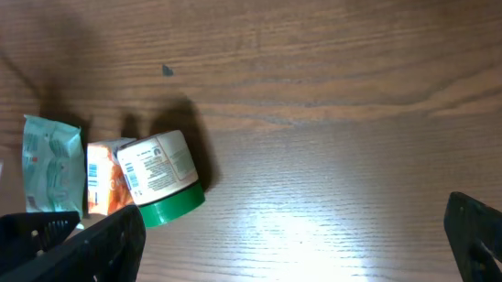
> How long is a straight line from the fingertips to the pale green packet at (54, 166) in inches? Reply in plain English.
Looks like 14.6 in.
